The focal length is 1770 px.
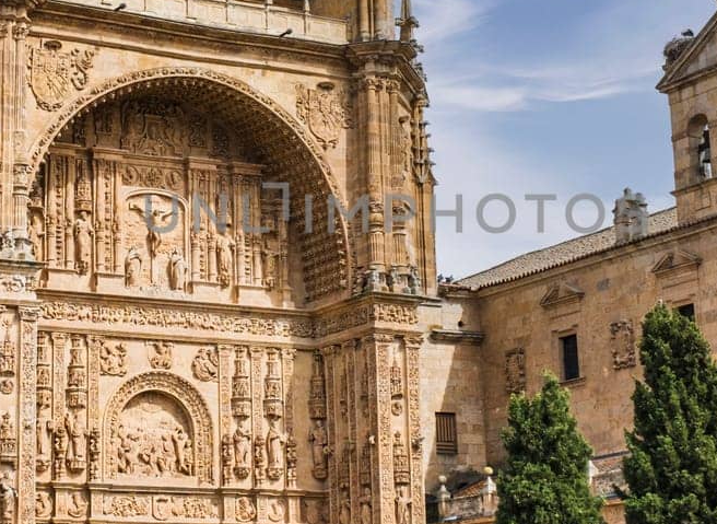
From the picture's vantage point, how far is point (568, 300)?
1525 inches

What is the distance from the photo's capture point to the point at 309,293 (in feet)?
121

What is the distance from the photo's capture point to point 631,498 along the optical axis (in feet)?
87.1

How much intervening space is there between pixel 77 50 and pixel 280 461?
9.03 metres

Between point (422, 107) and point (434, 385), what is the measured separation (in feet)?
21.5

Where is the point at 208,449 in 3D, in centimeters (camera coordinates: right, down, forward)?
(-295, 367, 3506)

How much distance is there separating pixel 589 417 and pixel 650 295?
3.16 metres

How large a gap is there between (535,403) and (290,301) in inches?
336

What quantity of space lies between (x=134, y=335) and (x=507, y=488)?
8943mm

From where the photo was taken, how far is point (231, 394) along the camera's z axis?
1392 inches

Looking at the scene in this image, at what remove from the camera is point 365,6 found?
36.6 meters

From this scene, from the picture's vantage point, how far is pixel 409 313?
3522 cm

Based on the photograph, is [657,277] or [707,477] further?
[657,277]

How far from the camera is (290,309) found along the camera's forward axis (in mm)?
36423

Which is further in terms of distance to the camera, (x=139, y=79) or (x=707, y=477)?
(x=139, y=79)

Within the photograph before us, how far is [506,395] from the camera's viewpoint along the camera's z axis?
4021 centimetres

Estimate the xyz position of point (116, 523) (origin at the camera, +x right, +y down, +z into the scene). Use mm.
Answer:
(-4545, 4902, 33600)

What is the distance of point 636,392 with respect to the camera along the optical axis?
88.4 feet

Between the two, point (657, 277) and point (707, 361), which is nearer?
point (707, 361)

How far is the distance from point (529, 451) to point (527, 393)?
1029 cm

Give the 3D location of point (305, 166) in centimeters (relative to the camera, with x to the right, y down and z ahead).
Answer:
(-108, -193, 3605)
